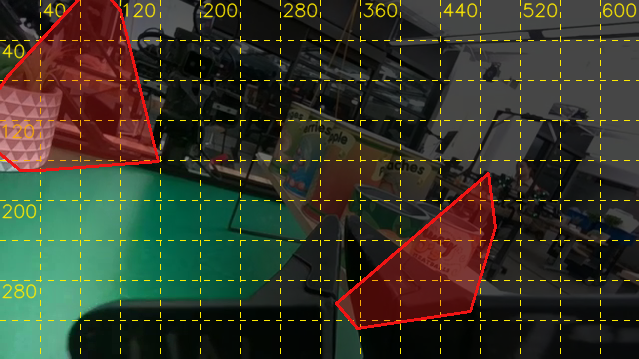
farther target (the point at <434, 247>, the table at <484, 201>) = the table at <484, 201>
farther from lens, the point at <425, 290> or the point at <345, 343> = the point at <345, 343>
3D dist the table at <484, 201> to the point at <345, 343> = 129.1 inches
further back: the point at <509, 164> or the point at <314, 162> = the point at <509, 164>
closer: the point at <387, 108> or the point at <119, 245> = the point at <119, 245>
